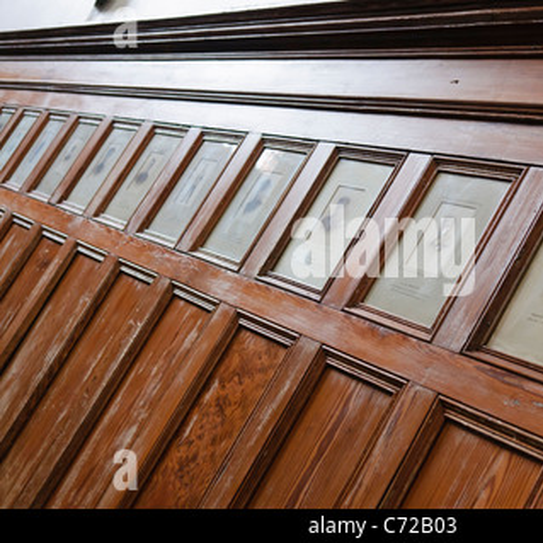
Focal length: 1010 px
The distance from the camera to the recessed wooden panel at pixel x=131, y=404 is 5 ft.
